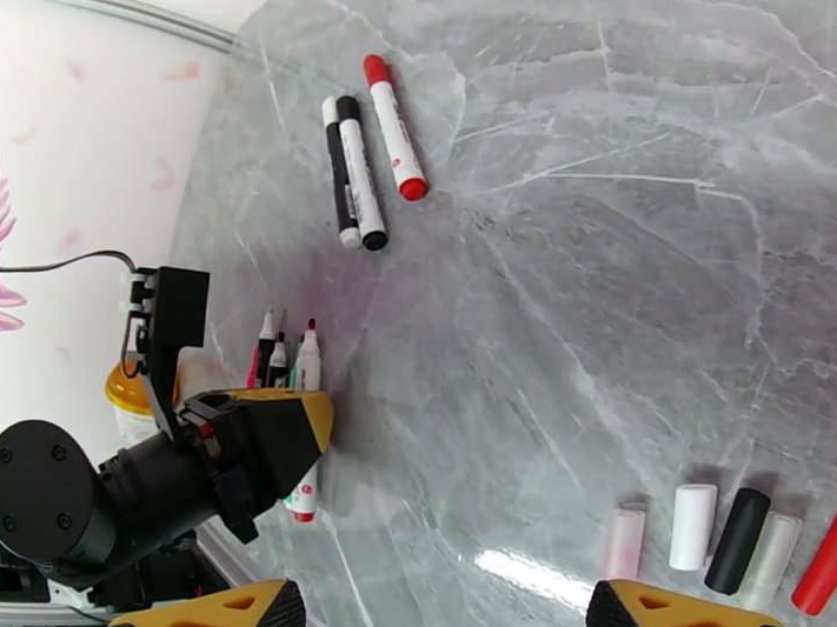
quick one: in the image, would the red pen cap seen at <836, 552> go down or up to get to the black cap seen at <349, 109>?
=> Up
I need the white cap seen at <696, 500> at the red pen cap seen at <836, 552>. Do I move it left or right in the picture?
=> Right
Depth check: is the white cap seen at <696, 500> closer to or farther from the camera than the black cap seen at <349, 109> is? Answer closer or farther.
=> Closer
